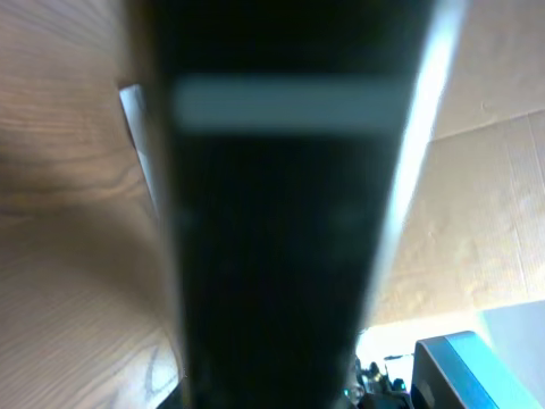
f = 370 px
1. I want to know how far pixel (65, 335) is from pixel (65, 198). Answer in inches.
about 5.0 in
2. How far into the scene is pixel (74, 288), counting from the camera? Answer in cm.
about 33.3 cm
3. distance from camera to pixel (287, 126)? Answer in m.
about 0.051 m
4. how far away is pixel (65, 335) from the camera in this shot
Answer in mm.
about 310 mm
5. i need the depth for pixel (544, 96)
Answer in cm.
about 78.6 cm
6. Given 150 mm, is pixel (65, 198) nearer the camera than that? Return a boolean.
false
